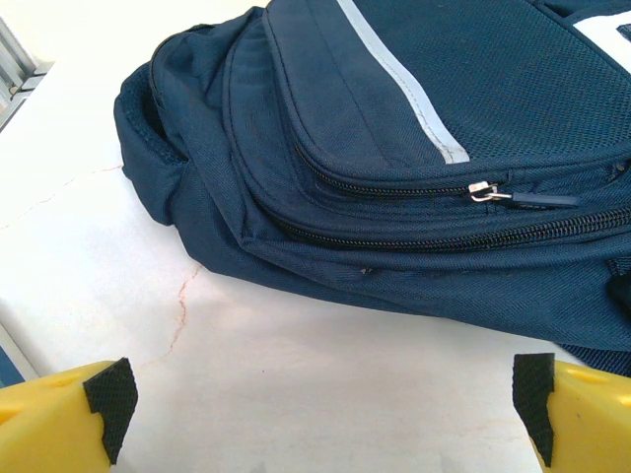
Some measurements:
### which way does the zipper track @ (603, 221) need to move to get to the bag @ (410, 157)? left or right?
left

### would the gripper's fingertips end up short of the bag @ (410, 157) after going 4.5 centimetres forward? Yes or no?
yes

